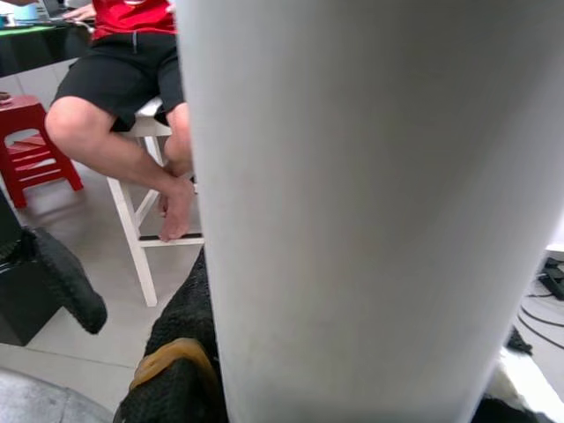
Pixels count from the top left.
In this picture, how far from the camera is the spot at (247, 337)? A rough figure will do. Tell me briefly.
In this image, the depth of the spot at (247, 337) is roughly 6 cm.
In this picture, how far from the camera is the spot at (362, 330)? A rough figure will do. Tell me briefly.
In this image, the depth of the spot at (362, 330) is roughly 6 cm.
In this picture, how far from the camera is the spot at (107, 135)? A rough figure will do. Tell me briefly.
In this image, the depth of the spot at (107, 135) is roughly 83 cm.
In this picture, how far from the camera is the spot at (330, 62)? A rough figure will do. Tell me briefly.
In this image, the depth of the spot at (330, 62) is roughly 5 cm.
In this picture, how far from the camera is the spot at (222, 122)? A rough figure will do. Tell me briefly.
In this image, the depth of the spot at (222, 122) is roughly 5 cm.
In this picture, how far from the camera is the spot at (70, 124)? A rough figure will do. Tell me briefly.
In this image, the depth of the spot at (70, 124) is roughly 78 cm.
